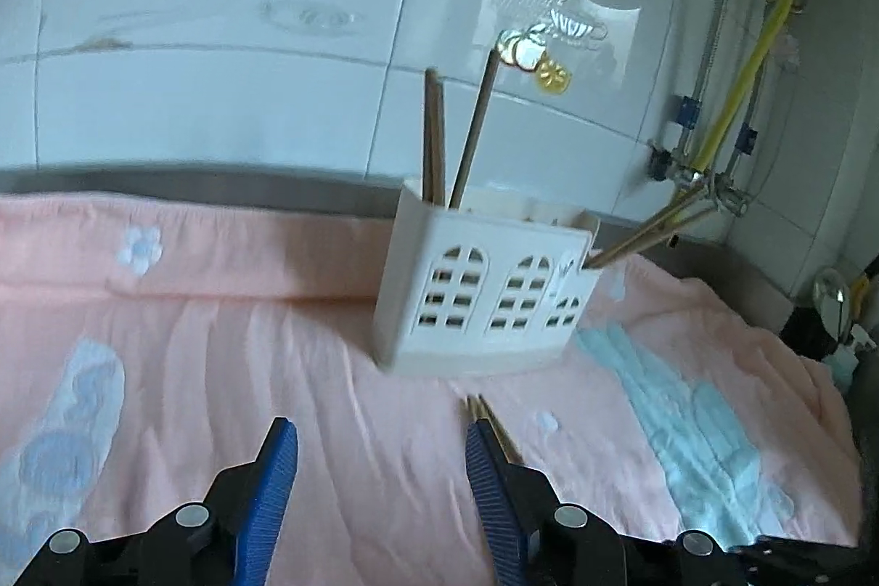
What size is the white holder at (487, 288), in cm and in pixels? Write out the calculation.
Actual span ≈ 15.7 cm
Edge pixels: (478, 374), (498, 190)
Span in pixels = √((498 - 478)² + (374 - 190)²) = 185 px
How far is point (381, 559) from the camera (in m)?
0.221
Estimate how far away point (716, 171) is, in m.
0.497
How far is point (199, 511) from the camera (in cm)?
7.5
